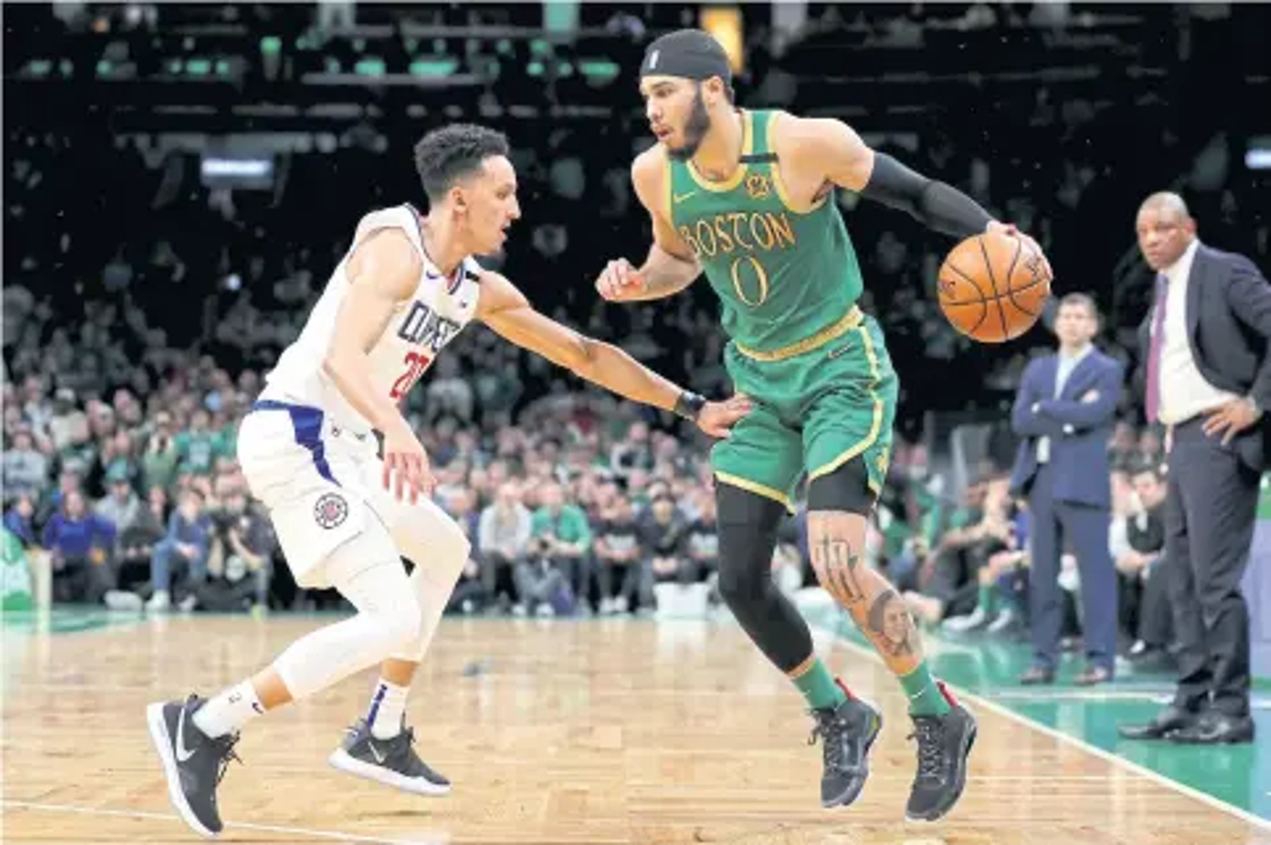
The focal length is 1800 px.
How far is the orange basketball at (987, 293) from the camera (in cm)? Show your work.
Endpoints: (936, 285), (1051, 284)
True size ≈ 29.0 cm
Apparent size = √((1051 − 936)² + (285 − 284)²) = 115 px
Depth = focal length × true size ÷ apparent size = 1800 × 29.0 ÷ 115 = 453.9 cm
